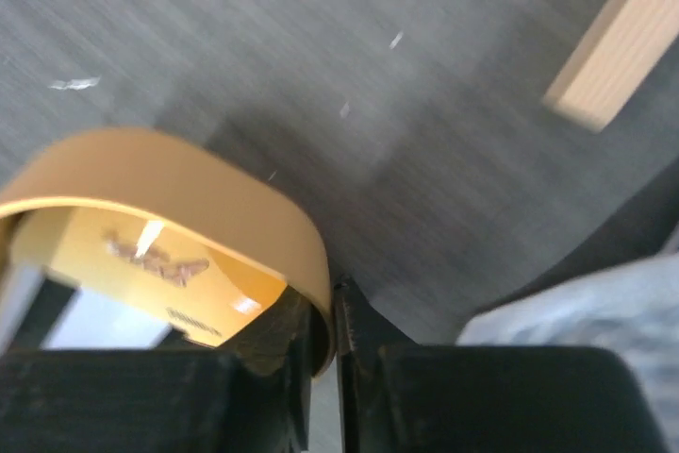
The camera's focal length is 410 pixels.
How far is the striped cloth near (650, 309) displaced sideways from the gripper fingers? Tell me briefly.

Just about 8.6cm to the right.

